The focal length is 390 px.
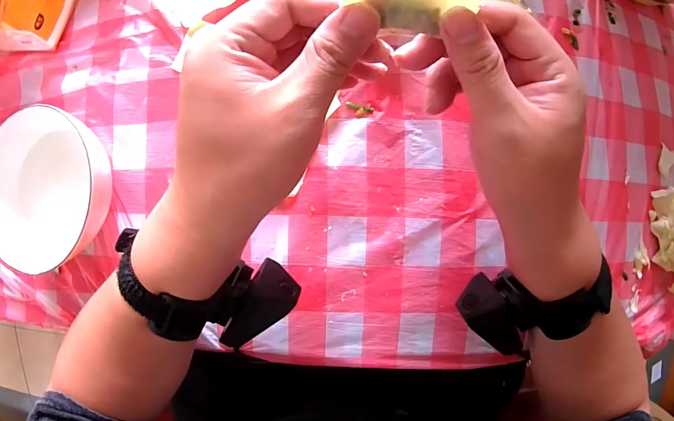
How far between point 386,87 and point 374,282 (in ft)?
0.49

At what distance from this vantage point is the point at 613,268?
31.0 cm

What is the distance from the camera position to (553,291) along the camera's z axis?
21.2 centimetres

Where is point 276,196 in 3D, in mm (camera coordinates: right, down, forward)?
(-28, -7, 178)

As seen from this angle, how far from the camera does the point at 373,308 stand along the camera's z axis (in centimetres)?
30.3

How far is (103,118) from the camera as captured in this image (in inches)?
11.13

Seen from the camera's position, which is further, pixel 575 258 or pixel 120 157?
pixel 120 157

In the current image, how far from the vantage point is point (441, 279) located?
30.2 centimetres

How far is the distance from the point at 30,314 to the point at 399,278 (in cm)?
35.3

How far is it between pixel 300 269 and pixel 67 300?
219 millimetres

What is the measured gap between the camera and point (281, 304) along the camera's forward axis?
231 millimetres

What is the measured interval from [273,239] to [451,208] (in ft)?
0.46

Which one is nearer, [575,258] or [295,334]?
[575,258]

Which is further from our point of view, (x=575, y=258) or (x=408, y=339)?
(x=408, y=339)

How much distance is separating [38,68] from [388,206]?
0.34 meters

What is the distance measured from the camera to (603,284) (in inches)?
8.33

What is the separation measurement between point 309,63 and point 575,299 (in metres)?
0.21

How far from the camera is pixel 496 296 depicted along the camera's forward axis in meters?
0.23

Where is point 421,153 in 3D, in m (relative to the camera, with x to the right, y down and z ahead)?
(0.065, -0.044, 0.296)

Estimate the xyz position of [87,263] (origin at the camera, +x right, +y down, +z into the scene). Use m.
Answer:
(-0.216, 0.043, 0.292)

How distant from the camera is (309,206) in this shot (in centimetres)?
29.4
